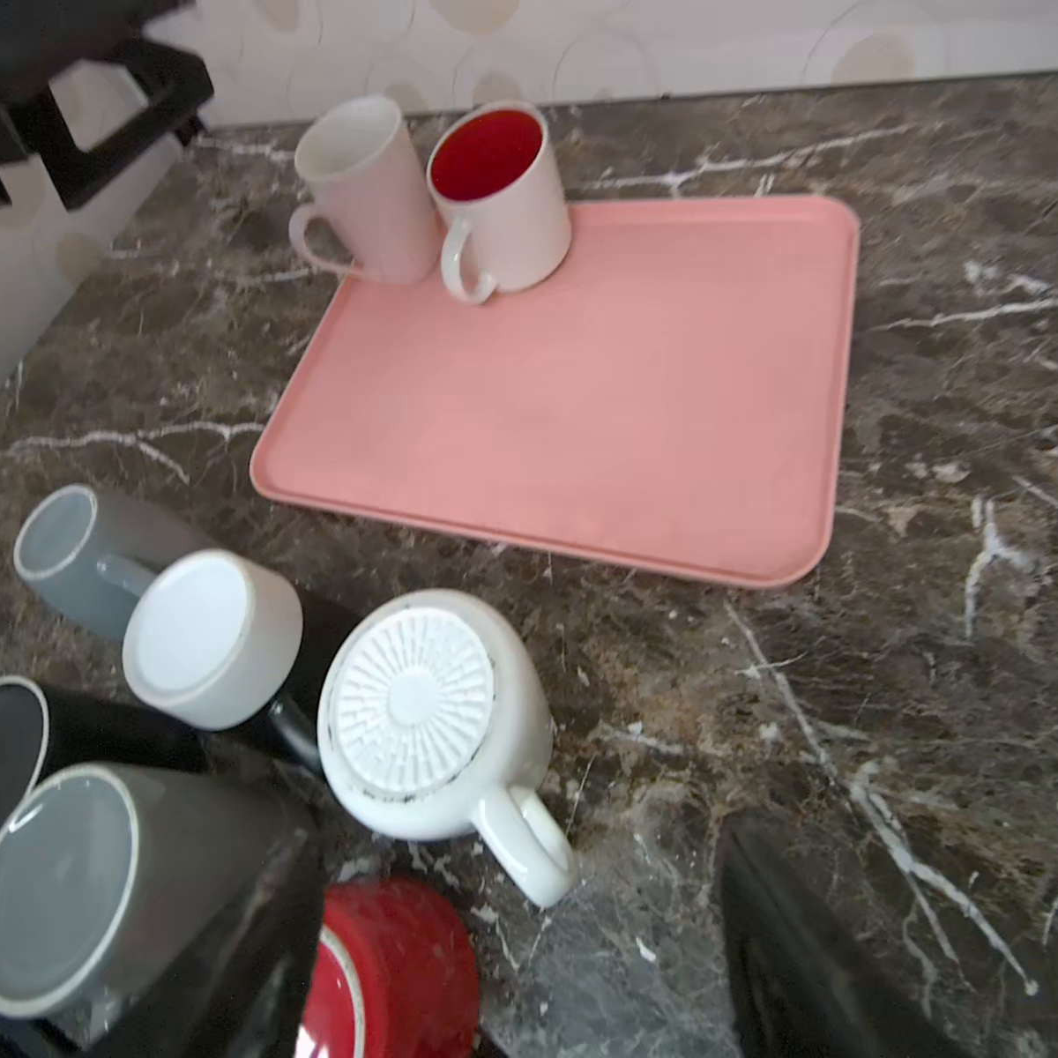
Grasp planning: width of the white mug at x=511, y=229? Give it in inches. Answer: Around 3.2 inches
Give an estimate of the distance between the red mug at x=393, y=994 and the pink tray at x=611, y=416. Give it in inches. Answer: Around 11.5 inches
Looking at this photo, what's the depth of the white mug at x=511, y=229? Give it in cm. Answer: Around 39.1 centimeters
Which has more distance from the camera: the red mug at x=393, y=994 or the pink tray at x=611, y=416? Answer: The pink tray
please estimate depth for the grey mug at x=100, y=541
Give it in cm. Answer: Around 30.9 centimeters
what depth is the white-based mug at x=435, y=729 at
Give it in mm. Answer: Around 229 millimeters
